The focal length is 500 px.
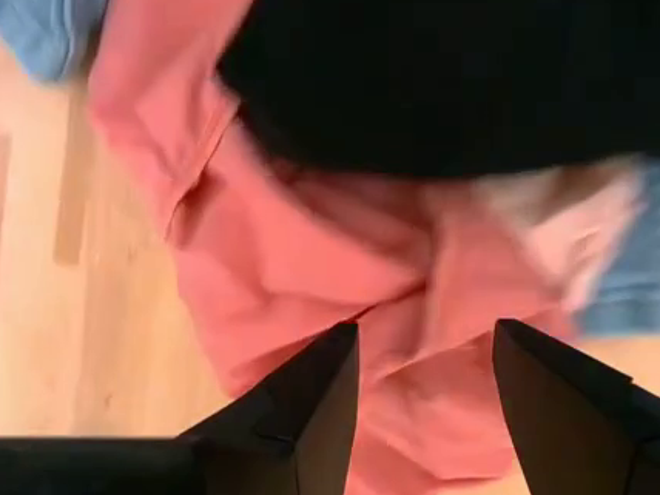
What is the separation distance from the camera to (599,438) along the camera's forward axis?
5.9cm

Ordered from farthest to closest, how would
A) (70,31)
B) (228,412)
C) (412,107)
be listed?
(70,31), (412,107), (228,412)

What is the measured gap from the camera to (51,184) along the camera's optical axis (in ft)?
0.928

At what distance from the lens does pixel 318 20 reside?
0.173m

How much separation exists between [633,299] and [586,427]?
16.5 cm

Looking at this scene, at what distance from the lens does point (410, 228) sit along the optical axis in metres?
0.190

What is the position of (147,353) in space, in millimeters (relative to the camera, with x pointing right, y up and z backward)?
(-100, -59, -280)

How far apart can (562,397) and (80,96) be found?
27.9 centimetres

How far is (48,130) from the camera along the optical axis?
0.280 m

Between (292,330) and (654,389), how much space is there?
0.173 meters

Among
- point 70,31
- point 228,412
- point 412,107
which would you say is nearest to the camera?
point 228,412

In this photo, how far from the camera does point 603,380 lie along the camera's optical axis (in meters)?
0.070

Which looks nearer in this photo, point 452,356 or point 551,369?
point 551,369

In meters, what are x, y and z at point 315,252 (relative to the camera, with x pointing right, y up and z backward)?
(-0.005, -0.002, -0.193)

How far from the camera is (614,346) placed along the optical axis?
22.5 cm

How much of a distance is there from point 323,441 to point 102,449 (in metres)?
0.041

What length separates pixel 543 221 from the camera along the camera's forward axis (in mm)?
179

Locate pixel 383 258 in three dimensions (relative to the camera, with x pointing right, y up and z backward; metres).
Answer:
(0.020, -0.004, -0.187)

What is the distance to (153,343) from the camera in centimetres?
27.9

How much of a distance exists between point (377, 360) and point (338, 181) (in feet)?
0.233

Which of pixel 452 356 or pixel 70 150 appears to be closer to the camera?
pixel 452 356

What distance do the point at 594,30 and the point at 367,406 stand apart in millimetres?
167

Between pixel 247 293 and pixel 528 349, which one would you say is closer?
pixel 528 349
